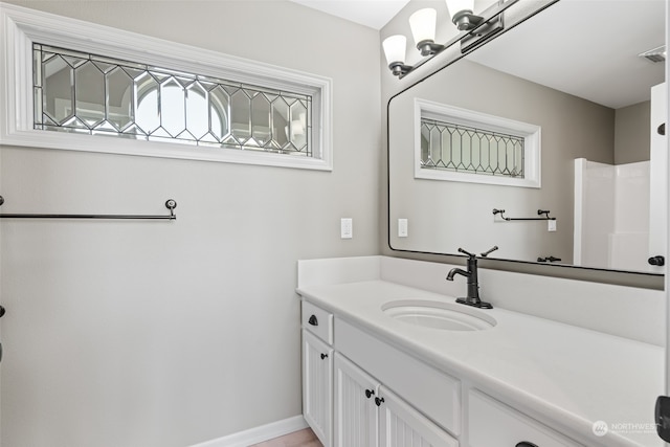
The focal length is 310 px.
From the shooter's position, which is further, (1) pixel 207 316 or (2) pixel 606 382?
(1) pixel 207 316

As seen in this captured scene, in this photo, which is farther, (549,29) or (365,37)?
(365,37)

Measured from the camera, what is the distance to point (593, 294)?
1.01m

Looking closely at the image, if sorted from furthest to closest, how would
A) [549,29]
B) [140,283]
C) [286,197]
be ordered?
[286,197]
[140,283]
[549,29]

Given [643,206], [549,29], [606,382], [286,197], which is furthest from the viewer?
[286,197]

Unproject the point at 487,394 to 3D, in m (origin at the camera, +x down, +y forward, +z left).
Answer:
(0.41, 0.75, -0.37)

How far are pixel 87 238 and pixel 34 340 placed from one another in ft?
1.50

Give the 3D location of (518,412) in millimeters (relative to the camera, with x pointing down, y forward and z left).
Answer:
(419, 682, -406)

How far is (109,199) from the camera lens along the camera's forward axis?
139 centimetres

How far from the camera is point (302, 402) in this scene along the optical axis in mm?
1805

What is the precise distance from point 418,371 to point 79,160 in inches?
62.7

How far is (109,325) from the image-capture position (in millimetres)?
1396

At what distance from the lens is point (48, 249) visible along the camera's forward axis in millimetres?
1294

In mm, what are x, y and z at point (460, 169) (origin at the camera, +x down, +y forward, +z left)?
(-273, 1546, -626)

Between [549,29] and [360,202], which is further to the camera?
[360,202]

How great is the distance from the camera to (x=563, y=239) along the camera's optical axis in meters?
1.10

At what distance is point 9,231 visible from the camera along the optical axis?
48.9 inches

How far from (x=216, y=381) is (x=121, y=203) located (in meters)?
1.00

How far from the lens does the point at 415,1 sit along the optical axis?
176 centimetres

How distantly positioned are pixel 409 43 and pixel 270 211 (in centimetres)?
129

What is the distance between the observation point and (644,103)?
914 millimetres

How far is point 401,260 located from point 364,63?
1.30m

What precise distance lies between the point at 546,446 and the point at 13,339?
1.84 metres
